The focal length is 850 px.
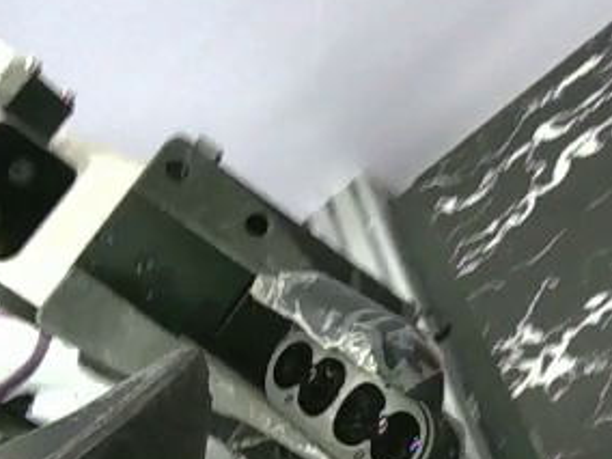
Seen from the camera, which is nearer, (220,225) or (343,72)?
(220,225)

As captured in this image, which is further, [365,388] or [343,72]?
[343,72]

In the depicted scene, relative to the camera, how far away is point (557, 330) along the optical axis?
574 mm

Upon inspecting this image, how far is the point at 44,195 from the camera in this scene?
288mm

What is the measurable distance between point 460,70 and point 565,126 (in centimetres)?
12.5

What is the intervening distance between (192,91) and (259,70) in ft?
0.19

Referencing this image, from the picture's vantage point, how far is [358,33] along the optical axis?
28.26 inches

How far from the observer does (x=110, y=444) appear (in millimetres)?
107

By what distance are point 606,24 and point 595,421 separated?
1.166 feet

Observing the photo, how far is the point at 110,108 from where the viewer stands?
28.71 inches

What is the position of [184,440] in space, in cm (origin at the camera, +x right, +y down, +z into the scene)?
(-1.6, 2.9, 11.9)

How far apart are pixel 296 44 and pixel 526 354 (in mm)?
321

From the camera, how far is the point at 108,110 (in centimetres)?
73.0

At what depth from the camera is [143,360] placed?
262mm

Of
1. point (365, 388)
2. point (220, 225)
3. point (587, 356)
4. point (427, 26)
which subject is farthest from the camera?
point (427, 26)

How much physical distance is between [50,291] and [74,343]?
0.02 m

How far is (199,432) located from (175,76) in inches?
24.43

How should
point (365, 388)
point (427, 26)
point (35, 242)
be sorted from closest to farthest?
point (365, 388) → point (35, 242) → point (427, 26)

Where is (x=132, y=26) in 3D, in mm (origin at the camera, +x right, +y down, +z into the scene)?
(-132, -157, 687)

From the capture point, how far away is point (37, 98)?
0.29 metres

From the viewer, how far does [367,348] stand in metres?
0.19

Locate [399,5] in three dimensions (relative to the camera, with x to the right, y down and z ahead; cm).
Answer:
(7.9, -18.7, 70.6)

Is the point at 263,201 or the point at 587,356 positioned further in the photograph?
the point at 587,356
